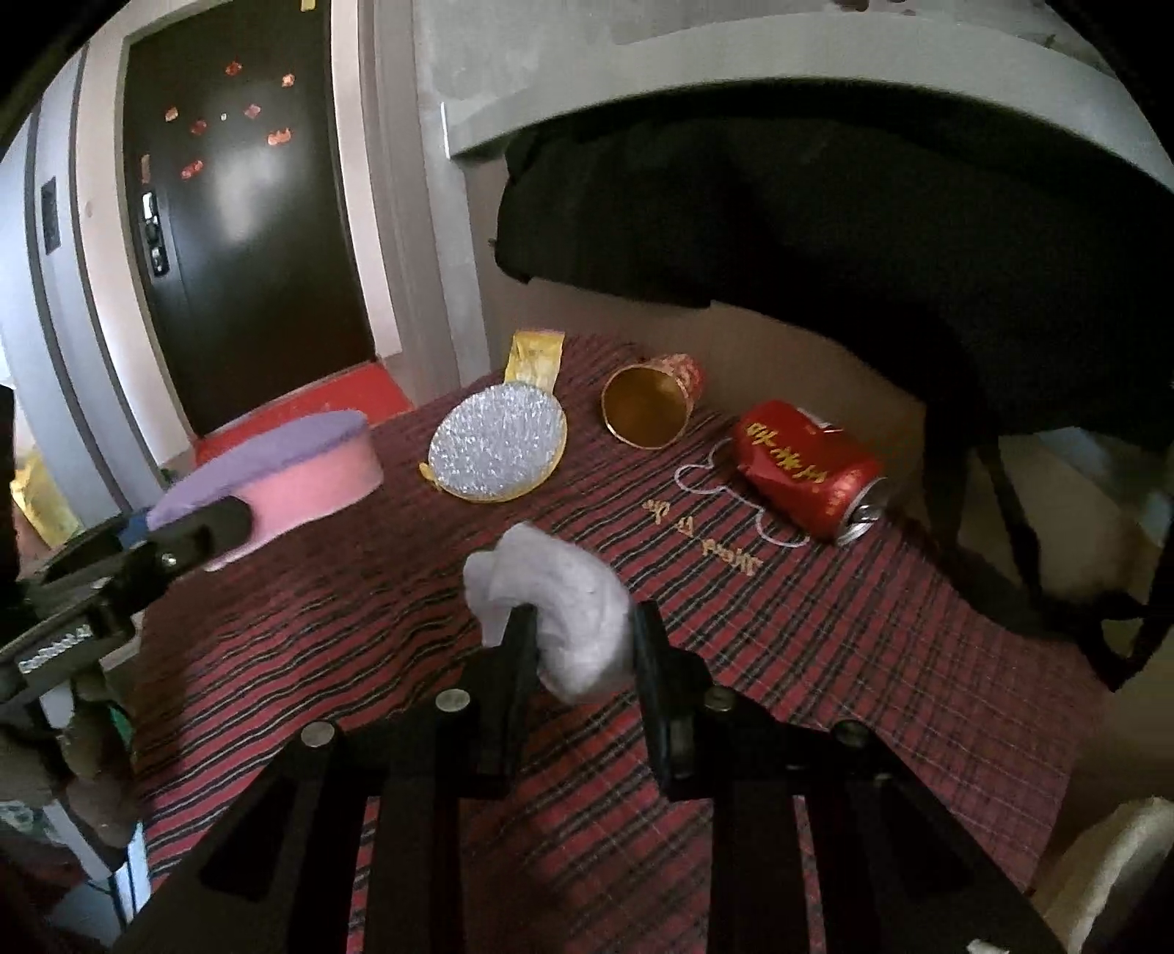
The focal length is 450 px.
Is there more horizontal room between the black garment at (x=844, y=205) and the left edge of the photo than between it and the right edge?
Yes
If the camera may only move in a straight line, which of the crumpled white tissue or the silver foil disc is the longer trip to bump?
The silver foil disc
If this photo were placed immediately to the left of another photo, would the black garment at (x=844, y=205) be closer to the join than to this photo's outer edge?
Yes
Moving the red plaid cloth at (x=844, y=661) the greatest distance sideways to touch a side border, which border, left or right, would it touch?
Left
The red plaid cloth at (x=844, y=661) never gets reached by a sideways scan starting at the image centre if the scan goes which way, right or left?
Left
